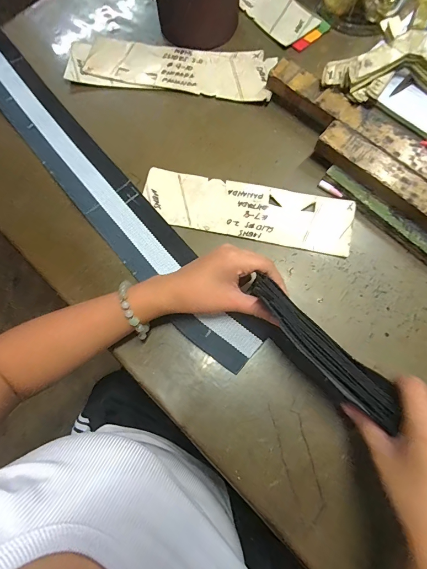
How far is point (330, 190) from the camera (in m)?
0.416
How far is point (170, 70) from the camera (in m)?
0.468
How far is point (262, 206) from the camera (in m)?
0.410
